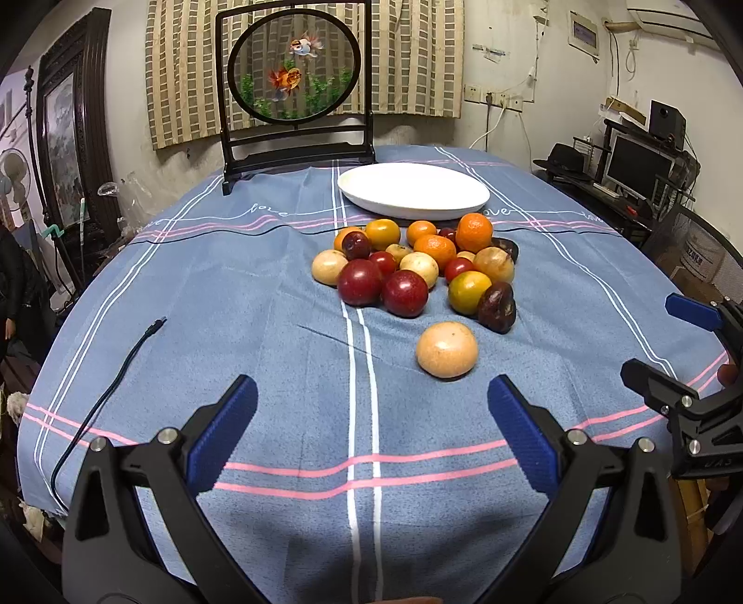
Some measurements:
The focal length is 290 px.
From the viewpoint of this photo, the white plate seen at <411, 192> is 0.479 m away.
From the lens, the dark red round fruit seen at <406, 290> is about 0.228 m away.
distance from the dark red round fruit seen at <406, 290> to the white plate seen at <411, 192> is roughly 0.311 m
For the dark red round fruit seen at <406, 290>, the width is 0.038 m.
